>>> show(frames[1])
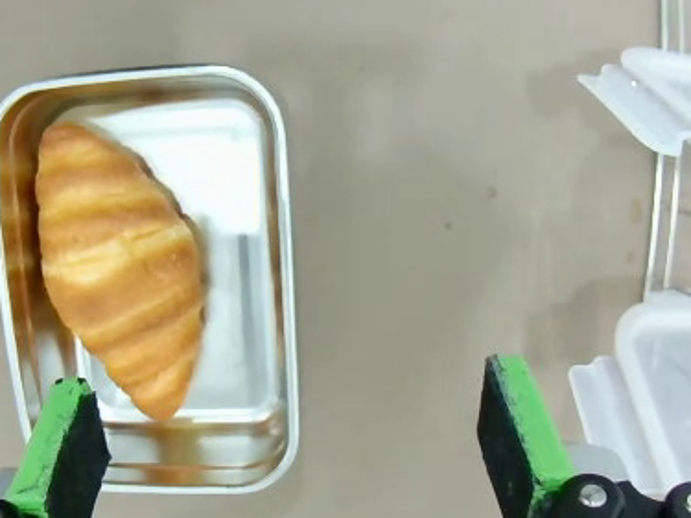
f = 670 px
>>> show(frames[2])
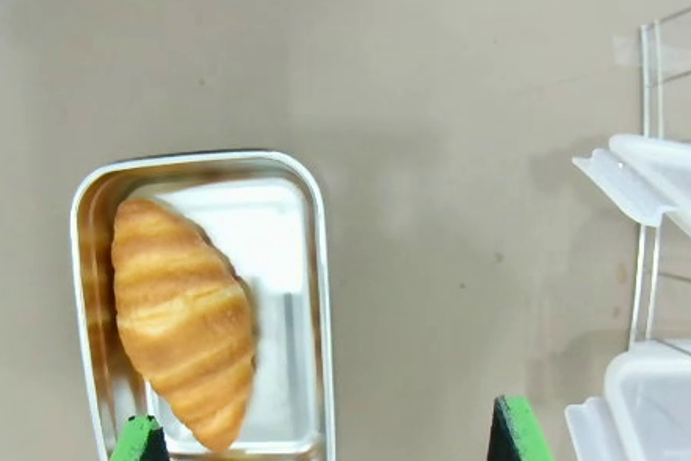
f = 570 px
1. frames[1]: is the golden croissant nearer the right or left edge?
left
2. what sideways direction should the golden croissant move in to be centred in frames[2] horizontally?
right
